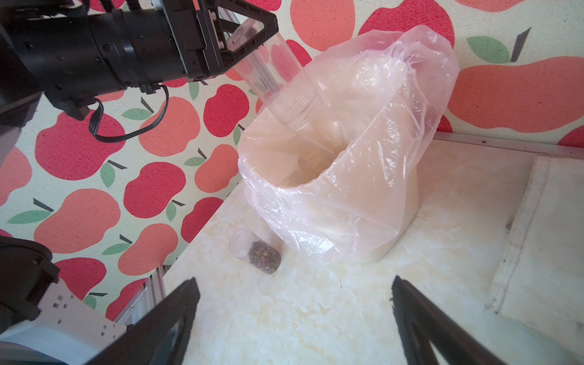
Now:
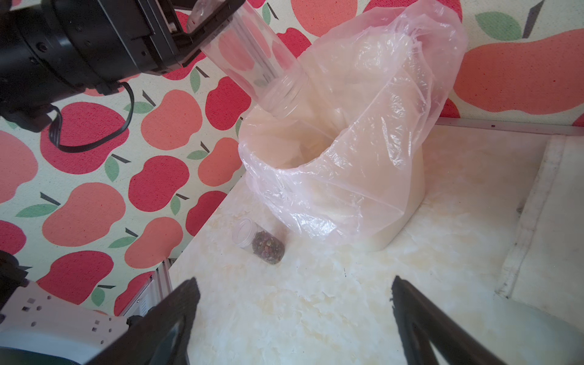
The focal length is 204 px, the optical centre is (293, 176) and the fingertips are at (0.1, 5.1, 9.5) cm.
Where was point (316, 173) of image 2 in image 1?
[315, 194]
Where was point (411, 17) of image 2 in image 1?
[407, 44]
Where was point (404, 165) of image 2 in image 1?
[399, 187]
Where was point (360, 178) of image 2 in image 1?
[357, 199]
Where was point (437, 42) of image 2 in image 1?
[431, 68]
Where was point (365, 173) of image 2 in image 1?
[362, 195]
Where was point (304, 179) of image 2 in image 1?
[303, 198]
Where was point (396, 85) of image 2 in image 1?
[392, 110]
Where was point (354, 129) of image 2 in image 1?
[352, 152]
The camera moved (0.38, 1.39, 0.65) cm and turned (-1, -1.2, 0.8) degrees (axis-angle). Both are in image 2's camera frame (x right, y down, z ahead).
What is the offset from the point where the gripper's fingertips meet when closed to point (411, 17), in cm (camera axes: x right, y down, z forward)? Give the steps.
Match in image 1: (407, 44)
Lens distortion: small, but non-square pixels can throw off triangulation
Estimated depth ≈ 21.5 cm
Right of the camera ≈ 12.5 cm
Down from the camera ≈ -15.6 cm
From the fingertips = (right, down, depth) - fingertips = (12.5, -15.6, 21.5) - (0.1, 5.1, 9.5) = (12.4, -20.7, 12.0) cm
Would the fingertips close on that exact spot? no
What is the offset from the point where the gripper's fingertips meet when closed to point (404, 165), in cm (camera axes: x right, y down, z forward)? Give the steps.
Match in image 1: (399, 187)
Lens distortion: small, but non-square pixels can throw off triangulation
Estimated depth ≈ 17.8 cm
Right of the camera ≈ 9.7 cm
Down from the camera ≈ -0.8 cm
From the fingertips = (right, down, depth) - fingertips = (9.7, -0.8, 17.8) - (0.1, 5.1, 9.5) = (9.6, -5.9, 8.3) cm
Would the fingertips close on that exact spot? no
